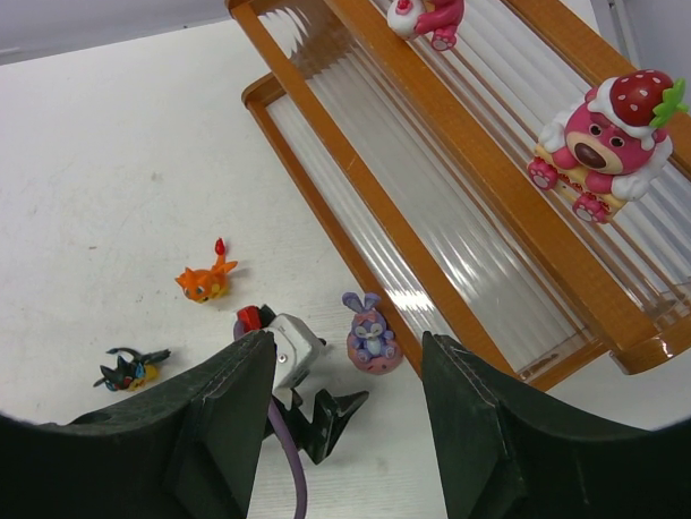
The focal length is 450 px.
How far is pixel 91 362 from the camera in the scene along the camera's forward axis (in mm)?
562

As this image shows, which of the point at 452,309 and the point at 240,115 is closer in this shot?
the point at 452,309

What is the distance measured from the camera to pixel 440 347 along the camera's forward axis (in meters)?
0.12

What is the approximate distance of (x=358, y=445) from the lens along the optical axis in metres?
0.48

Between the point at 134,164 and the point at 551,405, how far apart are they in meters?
0.68

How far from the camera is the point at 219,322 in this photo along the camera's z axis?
54.6cm

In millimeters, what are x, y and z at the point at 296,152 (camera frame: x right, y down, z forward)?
(-65, -141, 586)

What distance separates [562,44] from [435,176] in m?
0.30

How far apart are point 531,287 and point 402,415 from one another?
0.651 feet

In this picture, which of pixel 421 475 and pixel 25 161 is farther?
pixel 25 161

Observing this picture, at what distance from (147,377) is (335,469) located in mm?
246

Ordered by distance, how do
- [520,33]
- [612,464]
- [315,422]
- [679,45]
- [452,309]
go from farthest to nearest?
[679,45] > [315,422] > [452,309] > [520,33] > [612,464]

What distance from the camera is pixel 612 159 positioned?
179 millimetres

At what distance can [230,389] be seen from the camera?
9.5 centimetres

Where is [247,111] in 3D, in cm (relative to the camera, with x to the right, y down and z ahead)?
(-13.9, -20.9, 62.8)

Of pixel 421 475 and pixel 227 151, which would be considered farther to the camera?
pixel 227 151

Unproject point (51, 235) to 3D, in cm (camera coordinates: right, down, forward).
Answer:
(-41.7, -3.5, 62.8)

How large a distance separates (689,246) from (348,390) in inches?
14.14

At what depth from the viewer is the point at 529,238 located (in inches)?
8.44

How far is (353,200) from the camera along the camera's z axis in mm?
555

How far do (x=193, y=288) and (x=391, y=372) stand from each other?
0.786ft

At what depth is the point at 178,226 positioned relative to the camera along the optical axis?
59.5 cm

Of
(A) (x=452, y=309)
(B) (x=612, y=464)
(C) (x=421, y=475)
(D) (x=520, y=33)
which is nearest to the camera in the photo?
(B) (x=612, y=464)
